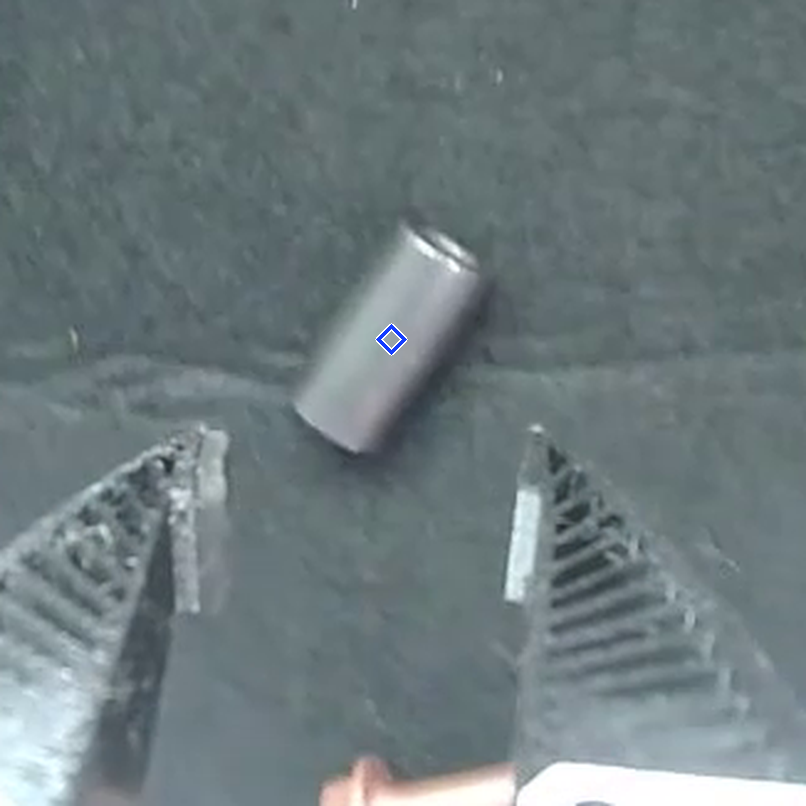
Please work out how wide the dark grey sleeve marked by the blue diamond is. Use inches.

0.7

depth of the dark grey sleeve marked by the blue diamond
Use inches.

6.9

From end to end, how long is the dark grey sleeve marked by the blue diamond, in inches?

1.5

